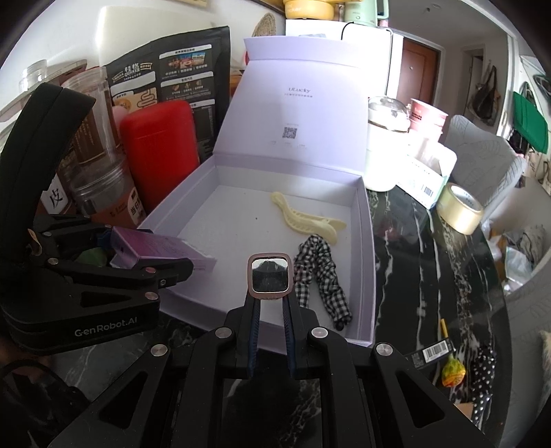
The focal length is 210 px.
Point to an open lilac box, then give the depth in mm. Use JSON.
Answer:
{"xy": [365, 262], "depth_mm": 179}

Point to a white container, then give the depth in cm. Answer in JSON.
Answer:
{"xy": [386, 148], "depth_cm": 27.7}

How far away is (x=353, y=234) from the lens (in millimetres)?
245

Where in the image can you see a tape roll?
(460, 209)

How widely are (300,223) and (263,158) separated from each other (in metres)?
0.111

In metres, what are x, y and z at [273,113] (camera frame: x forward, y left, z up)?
(0.286, -0.003, 0.186)

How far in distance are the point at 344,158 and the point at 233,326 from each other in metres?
0.260

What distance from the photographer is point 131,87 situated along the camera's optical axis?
0.740 feet

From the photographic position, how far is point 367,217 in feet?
0.680

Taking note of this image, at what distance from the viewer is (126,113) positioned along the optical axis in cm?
22.9

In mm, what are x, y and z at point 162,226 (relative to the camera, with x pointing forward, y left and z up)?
(220, 125, 10)

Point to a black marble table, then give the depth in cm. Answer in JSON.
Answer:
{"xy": [424, 276], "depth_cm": 21.4}

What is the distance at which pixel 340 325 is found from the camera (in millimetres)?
159

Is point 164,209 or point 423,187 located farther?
point 423,187

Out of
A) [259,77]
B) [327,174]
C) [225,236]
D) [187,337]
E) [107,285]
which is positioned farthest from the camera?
[259,77]

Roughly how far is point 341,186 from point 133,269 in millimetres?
265

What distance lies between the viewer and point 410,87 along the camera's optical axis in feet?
7.513

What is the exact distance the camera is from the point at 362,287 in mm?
165

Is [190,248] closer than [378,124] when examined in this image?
Yes

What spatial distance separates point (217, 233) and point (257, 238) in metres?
0.050

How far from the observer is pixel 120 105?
22.2 centimetres

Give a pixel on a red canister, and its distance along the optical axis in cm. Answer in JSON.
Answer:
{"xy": [158, 152], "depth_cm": 21.3}
